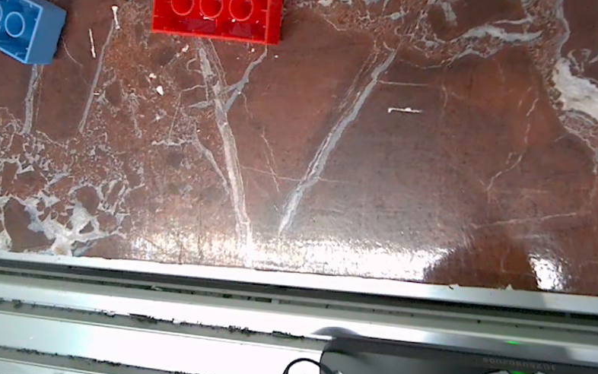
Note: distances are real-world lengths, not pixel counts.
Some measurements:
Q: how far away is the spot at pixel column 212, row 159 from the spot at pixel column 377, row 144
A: 93 millimeters
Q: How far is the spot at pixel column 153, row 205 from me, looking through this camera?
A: 307 millimeters
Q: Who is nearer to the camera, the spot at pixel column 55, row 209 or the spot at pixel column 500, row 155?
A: The spot at pixel column 500, row 155
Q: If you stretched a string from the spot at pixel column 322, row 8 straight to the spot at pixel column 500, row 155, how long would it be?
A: 113 millimeters
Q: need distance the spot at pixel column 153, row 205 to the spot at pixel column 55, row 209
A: 68 millimeters
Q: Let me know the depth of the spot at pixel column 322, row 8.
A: 258 millimeters
